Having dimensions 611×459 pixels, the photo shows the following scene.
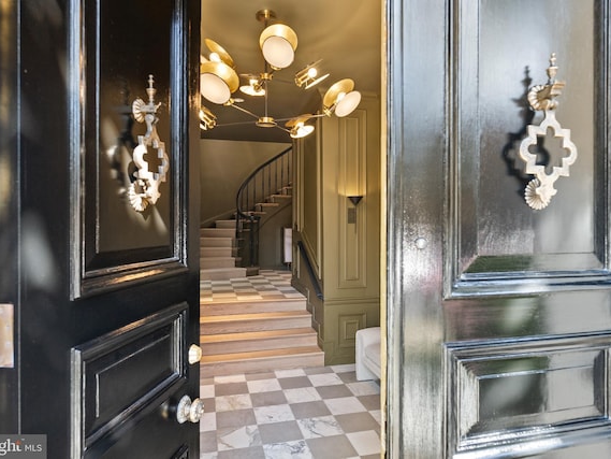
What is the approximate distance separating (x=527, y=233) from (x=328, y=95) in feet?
7.11

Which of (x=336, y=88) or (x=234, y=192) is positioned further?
(x=234, y=192)

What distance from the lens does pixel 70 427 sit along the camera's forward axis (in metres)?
0.68

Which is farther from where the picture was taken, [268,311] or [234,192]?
[234,192]

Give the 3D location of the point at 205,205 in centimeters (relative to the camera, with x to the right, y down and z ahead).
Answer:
(-240, -57, 862)

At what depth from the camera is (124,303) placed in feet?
2.75

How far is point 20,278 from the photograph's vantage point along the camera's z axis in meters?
0.60

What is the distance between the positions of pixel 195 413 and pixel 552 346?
41.2 inches

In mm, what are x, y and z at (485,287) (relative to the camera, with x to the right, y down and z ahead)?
(475, 152, 914)

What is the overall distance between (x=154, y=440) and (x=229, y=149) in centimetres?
841

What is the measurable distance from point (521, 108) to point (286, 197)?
25.5 ft

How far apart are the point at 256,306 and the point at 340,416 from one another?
1999 millimetres

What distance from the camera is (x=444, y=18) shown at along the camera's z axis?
889 mm

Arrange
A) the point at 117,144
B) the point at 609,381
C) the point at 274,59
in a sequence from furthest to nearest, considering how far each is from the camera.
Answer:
the point at 274,59
the point at 609,381
the point at 117,144

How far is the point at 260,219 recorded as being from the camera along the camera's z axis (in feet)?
27.5

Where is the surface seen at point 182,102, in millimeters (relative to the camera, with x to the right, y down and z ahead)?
(-377, -388, 1094)

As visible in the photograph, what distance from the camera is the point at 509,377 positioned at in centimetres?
92

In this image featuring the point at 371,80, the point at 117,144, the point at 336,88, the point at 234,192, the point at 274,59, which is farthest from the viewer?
the point at 234,192

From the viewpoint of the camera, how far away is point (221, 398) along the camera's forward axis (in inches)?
130

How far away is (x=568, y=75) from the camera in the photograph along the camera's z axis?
3.19 ft

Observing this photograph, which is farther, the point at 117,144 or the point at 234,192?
the point at 234,192

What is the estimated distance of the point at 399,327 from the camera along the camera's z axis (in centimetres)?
87

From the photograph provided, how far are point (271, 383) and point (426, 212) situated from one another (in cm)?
327
